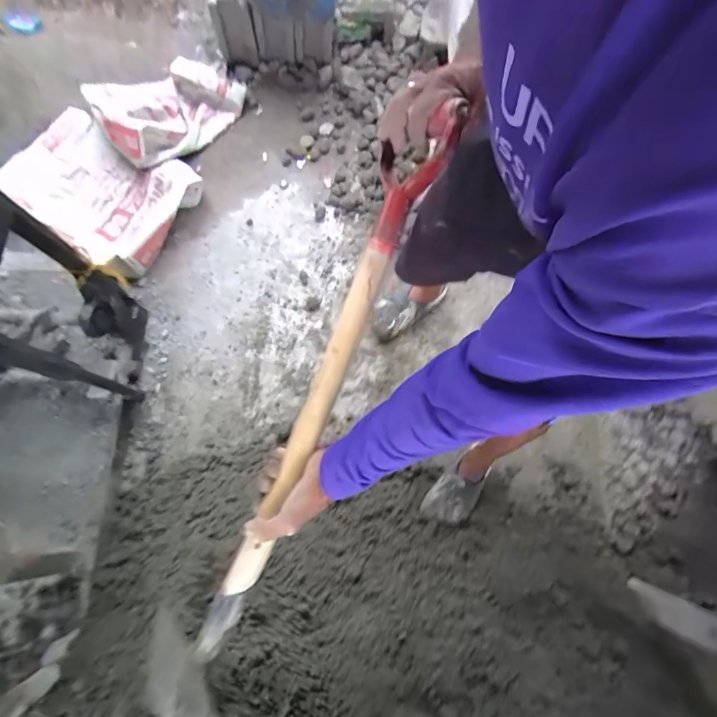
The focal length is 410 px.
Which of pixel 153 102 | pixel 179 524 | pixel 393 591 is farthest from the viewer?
pixel 153 102

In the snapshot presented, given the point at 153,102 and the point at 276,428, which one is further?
the point at 153,102

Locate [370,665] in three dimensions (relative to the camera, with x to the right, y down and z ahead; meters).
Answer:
(0.023, 0.590, 0.788)

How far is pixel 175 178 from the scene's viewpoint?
1.343 m

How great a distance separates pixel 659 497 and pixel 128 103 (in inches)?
79.01

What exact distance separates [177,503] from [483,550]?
0.816 m

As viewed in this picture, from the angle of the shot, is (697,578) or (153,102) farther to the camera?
(153,102)

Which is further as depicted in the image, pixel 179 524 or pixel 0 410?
pixel 0 410

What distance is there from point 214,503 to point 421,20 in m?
1.772

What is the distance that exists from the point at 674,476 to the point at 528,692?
27.63 inches

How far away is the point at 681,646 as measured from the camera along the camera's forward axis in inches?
36.00

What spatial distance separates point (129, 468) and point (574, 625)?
1.229m

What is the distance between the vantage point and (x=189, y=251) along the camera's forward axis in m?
1.395

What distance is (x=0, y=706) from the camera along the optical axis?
816 mm

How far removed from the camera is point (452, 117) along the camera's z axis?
1.485ft

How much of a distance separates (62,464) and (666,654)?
5.323 ft

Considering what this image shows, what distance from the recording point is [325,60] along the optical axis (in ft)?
4.955

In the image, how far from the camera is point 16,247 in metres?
1.015

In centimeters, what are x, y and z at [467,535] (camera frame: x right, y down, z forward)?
(28.3, 46.1, 106.6)

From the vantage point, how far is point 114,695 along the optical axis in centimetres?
88.8

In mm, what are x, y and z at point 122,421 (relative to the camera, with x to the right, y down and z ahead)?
(-672, 180, 1166)

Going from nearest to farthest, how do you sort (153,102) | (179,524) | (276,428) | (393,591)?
1. (393,591)
2. (179,524)
3. (276,428)
4. (153,102)

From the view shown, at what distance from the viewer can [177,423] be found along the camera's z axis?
3.976 ft
